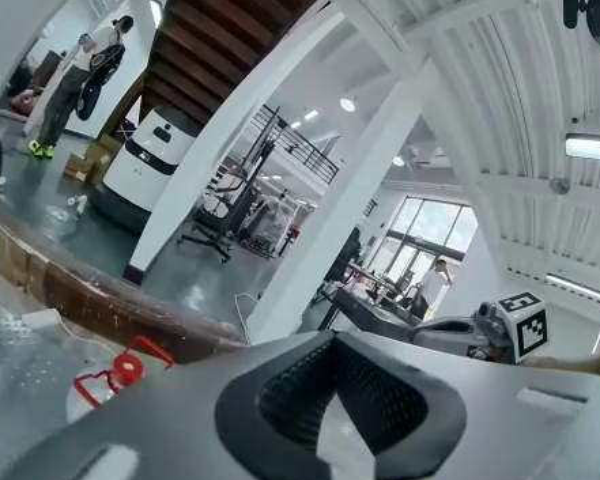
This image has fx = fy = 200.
Let me know the depth of point x=346, y=172.
A: 1 foot
B: 3 feet
C: 4 feet
Answer: C
Let me know the depth of point x=195, y=276.
A: 5 feet
B: 12 feet
Answer: A
Let me know the depth of point x=178, y=297. Round it.
Answer: 4 feet.
Let me know the depth of point x=446, y=118.
A: 5 feet
B: 10 feet
C: 2 feet
D: 1 foot
Answer: A
Let me know the depth of point x=350, y=87.
A: 19 feet
B: 48 feet
C: 31 feet
D: 76 feet
Answer: A
